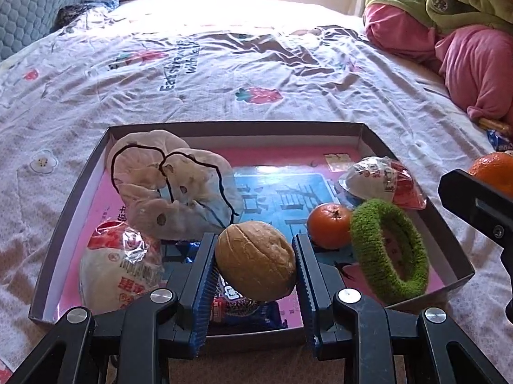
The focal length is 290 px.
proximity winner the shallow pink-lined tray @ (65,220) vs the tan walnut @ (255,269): The tan walnut
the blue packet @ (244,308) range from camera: 0.146 metres
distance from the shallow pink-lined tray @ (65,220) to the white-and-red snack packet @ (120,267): 0.089 metres
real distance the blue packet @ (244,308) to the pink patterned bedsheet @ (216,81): 0.382 metres
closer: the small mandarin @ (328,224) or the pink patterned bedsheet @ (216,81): The small mandarin
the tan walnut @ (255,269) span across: 0.028 metres
